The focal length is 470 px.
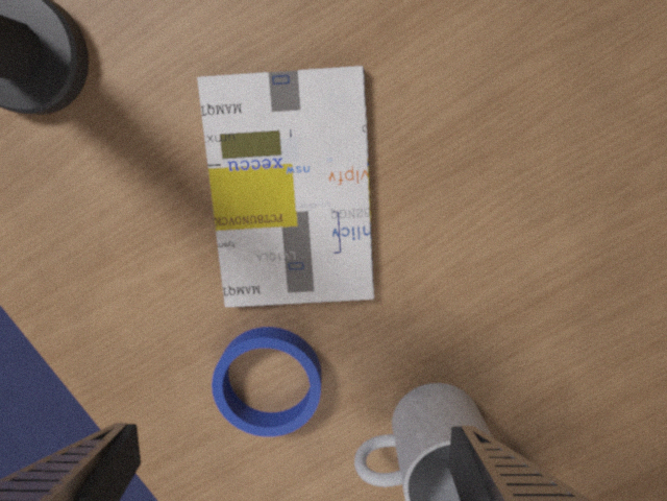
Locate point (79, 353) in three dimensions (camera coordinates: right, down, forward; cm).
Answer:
(-23.0, 9.3, 42.5)

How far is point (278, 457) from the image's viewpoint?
1.467 ft

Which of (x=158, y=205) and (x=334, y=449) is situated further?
(x=334, y=449)

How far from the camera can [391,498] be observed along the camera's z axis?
456mm

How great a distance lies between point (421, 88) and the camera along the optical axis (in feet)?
1.211

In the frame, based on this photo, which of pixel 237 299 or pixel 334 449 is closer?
pixel 237 299

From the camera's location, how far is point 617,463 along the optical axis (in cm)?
44.4

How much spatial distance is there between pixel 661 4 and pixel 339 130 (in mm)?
260

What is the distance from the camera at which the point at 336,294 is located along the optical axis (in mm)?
396

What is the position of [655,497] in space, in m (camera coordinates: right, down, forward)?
(0.310, 0.238, 0.452)

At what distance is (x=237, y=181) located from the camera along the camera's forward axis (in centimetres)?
37.5

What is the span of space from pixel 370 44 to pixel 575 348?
314 mm

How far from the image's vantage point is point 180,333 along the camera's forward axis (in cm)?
41.9

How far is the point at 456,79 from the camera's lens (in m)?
0.367

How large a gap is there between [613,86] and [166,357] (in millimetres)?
438

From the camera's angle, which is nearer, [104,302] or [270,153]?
[270,153]

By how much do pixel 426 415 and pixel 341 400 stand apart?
0.085 meters

